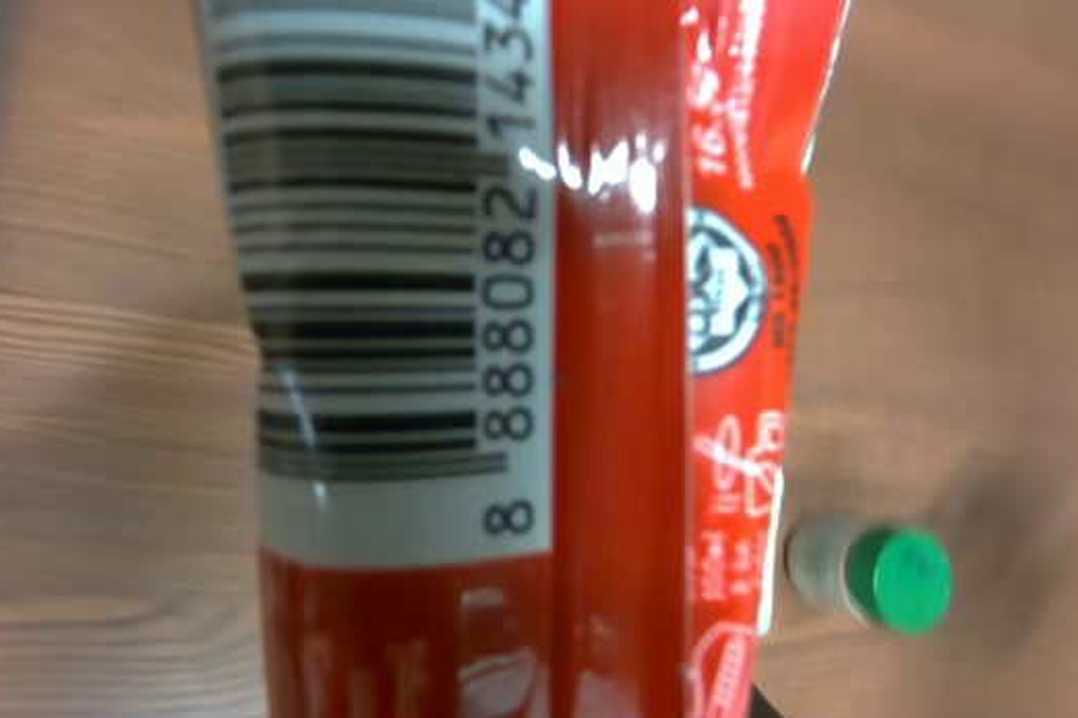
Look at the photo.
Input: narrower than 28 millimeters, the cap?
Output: No
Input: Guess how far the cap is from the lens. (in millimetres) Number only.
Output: 425
